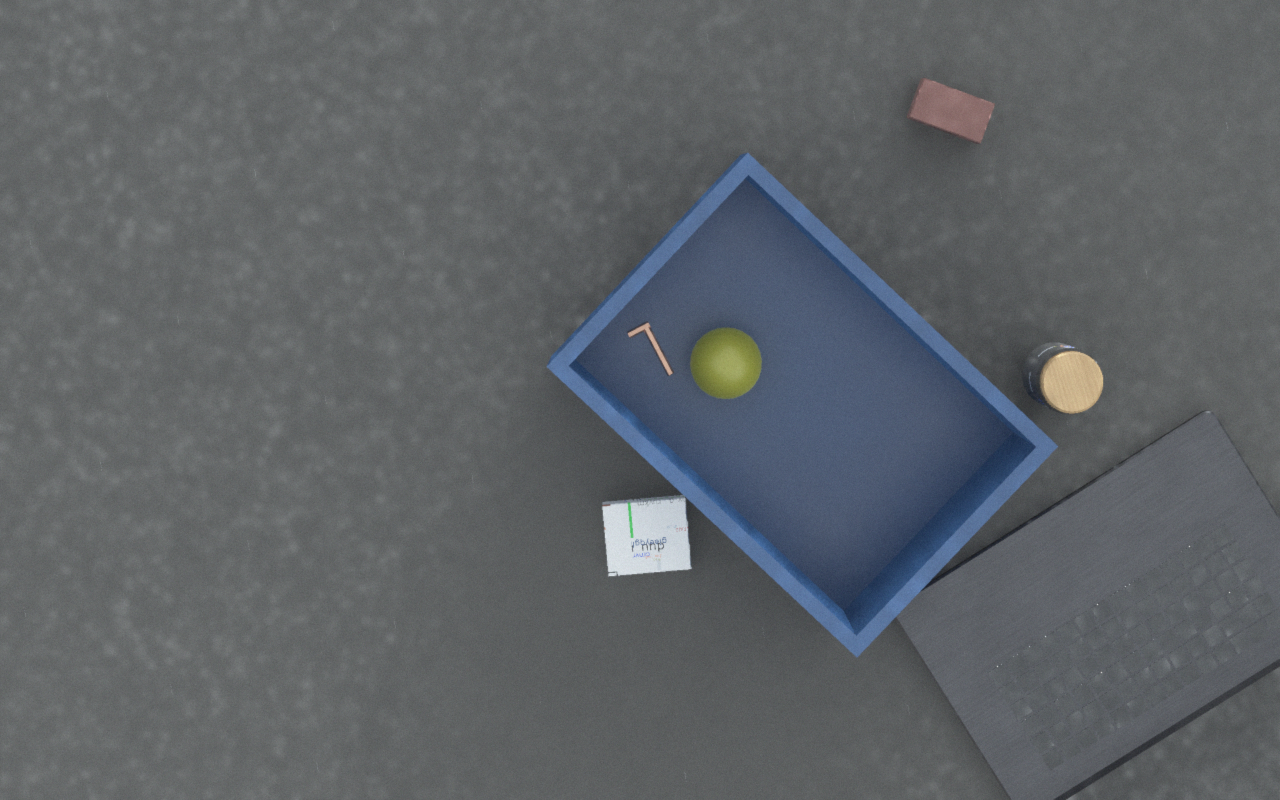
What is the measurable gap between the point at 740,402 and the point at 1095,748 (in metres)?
0.470

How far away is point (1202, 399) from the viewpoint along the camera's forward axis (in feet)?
9.733

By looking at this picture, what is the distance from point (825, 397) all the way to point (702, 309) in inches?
5.61

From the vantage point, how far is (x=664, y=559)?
2.946 metres

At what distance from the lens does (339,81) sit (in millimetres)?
2943

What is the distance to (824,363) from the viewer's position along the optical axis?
2.960 metres

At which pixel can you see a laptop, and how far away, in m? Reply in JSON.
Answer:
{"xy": [1122, 634], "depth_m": 2.969}

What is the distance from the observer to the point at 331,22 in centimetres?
293.9

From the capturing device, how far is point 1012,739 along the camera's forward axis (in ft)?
9.763

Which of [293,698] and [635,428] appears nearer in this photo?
[635,428]

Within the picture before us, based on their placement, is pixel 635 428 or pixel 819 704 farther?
pixel 819 704

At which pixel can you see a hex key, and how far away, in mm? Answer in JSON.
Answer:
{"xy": [654, 345], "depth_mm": 2951}

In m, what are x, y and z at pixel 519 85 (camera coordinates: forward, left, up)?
(2.944, 0.113, 0.294)

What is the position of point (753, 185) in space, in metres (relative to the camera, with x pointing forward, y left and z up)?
(2.921, -0.105, 0.199)

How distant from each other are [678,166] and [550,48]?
0.534 ft

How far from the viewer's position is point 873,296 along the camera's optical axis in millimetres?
2870

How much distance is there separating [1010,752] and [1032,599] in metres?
0.147

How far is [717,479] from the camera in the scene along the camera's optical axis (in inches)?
116.80
